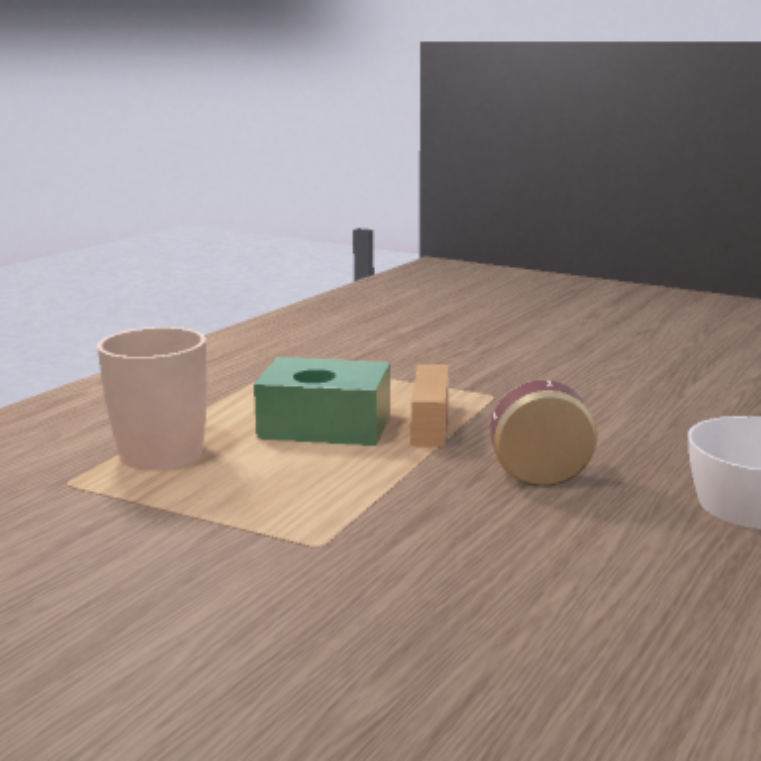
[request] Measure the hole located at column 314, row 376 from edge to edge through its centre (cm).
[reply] 4.1 centimetres
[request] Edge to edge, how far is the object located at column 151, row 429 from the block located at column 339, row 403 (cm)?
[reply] 4.4 centimetres
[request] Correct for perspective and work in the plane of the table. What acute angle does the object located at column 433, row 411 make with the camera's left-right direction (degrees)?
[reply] 85 deg
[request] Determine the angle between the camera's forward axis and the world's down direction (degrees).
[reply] 71 deg
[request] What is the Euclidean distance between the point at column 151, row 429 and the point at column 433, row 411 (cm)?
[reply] 24.6 centimetres
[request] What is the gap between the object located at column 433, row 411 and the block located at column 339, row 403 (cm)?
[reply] 2.5 centimetres
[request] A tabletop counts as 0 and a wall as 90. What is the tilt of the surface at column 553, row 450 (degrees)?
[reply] 90 deg
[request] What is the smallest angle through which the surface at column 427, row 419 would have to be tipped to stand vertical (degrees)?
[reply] 0 deg
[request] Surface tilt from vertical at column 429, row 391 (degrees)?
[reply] 89 deg
